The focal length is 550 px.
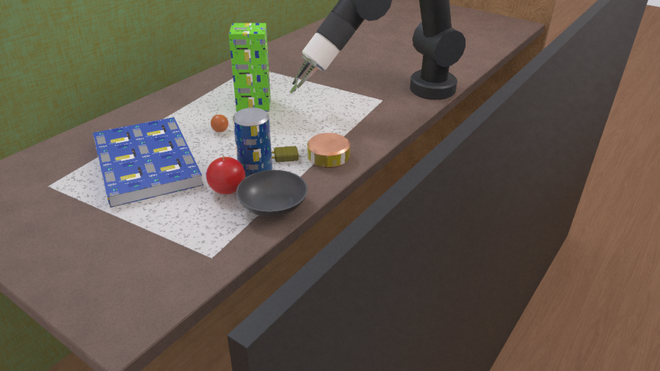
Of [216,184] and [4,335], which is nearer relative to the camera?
[216,184]

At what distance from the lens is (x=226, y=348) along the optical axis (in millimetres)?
1666

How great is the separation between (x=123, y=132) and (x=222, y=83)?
0.335m

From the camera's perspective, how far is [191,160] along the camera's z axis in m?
1.052

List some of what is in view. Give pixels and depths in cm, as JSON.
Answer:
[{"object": "can", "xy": [328, 150], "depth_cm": 106.4}, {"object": "book", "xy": [145, 161], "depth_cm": 104.6}, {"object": "ball", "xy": [219, 123], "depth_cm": 116.1}, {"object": "bowl", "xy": [272, 193], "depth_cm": 100.0}]

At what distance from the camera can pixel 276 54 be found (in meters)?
1.552

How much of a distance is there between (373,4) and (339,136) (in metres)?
0.285

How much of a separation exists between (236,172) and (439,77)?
1.963 feet

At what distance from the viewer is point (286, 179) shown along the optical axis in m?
1.004

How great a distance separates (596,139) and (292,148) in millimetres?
1144

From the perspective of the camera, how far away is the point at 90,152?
1.119 metres

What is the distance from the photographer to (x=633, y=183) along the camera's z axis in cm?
240.1

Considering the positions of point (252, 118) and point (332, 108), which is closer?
point (252, 118)

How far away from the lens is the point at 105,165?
103.2 centimetres

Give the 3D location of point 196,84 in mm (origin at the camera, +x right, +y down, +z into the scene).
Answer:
(-338, -256, 1385)

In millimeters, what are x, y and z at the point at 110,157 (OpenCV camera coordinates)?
(-423, -53, 1055)

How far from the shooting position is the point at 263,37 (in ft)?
3.809

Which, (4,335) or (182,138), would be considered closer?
(182,138)
